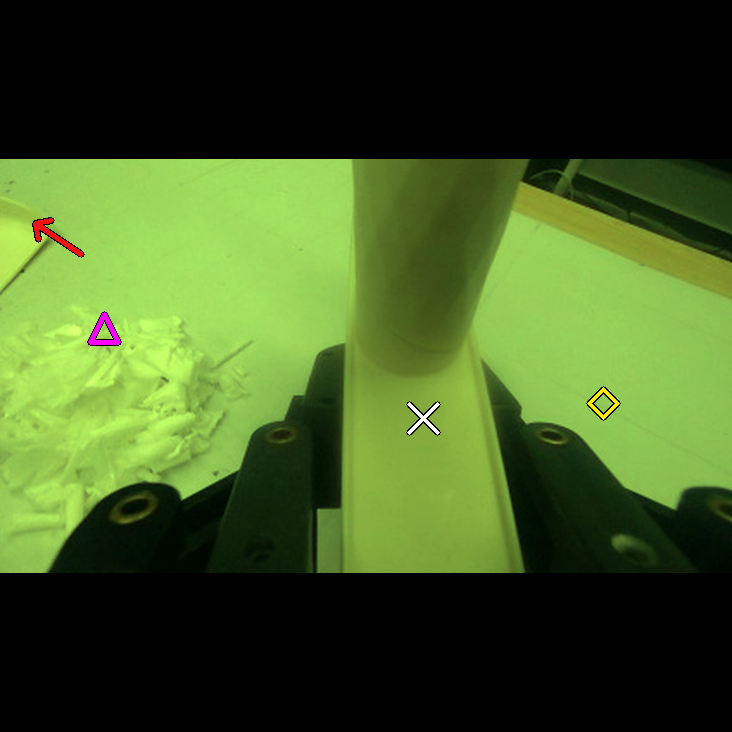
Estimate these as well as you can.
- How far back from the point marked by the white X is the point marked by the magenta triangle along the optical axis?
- About 11.8 cm.
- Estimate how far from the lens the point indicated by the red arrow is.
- About 24.0 cm.
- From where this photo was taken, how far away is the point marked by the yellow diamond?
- About 20.0 cm.
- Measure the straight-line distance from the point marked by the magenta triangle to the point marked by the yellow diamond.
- About 26.8 cm.
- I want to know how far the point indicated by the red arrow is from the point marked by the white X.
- About 29.6 cm.
